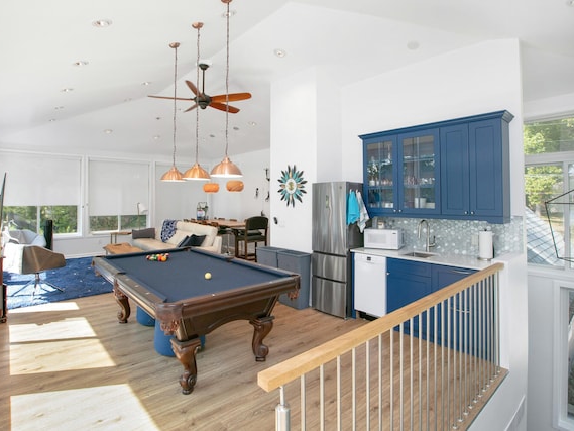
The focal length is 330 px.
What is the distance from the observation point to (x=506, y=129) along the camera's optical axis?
339 cm

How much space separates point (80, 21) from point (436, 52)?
3.70 meters

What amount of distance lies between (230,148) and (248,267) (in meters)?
6.54

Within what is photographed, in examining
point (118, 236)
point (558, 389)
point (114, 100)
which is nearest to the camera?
point (558, 389)

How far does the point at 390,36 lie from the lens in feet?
12.5

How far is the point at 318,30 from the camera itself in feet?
12.7

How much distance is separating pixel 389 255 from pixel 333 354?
280cm

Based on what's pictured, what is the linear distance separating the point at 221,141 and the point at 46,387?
7.31m

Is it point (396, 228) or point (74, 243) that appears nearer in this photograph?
point (396, 228)

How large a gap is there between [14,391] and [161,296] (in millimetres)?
1416

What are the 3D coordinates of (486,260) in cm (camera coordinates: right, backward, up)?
(208, -343, -47)

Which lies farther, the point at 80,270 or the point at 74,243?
the point at 74,243

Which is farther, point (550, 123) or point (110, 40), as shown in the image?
point (550, 123)

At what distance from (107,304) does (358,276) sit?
144 inches

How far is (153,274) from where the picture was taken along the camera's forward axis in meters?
3.48

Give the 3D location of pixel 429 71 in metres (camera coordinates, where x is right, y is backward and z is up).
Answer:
(1.77, -4.12, 1.80)

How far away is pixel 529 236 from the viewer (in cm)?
448

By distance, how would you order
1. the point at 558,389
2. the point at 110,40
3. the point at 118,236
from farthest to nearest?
1. the point at 118,236
2. the point at 558,389
3. the point at 110,40

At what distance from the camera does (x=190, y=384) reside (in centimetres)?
265

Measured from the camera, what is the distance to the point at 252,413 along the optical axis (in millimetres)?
2409

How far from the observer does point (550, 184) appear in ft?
14.5

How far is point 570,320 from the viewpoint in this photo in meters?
4.18

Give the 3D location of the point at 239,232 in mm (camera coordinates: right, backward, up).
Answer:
(-1163, -8244, -425)
